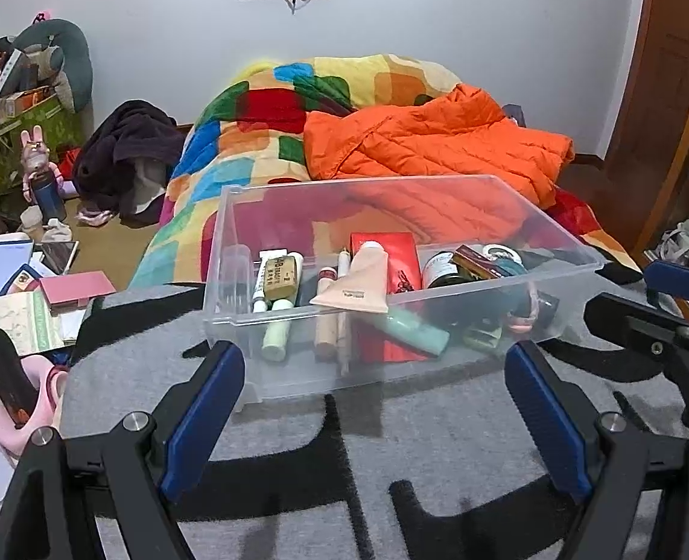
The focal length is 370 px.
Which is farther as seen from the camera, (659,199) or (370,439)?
(659,199)

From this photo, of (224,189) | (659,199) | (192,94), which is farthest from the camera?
(192,94)

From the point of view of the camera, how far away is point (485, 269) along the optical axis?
23.8cm

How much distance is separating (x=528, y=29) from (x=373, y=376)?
2.043 m

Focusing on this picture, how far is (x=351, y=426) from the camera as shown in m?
0.205

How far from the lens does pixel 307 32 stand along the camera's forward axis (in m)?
1.378

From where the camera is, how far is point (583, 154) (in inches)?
80.67

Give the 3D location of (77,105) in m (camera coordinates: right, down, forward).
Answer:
(-1.222, -0.728, 1.203)

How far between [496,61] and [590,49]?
699 mm

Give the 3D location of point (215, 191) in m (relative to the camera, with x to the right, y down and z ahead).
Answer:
(-0.225, -0.147, 0.598)

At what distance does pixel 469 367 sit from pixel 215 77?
1.691m

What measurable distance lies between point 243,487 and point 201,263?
0.318 meters

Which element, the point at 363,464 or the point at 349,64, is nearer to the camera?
the point at 363,464

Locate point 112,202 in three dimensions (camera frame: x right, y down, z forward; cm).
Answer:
(-60.6, -18.4, 81.1)

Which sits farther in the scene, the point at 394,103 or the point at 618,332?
the point at 394,103

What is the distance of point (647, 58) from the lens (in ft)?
4.400

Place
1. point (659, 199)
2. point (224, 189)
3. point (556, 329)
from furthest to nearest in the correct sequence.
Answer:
point (659, 199), point (224, 189), point (556, 329)

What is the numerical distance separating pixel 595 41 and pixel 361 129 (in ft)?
6.638

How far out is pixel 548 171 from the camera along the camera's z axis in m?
0.534

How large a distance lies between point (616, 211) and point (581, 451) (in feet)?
7.819

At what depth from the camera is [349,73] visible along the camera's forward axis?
2.670 ft

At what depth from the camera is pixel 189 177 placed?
2.292 ft

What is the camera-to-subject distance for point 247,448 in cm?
19.0
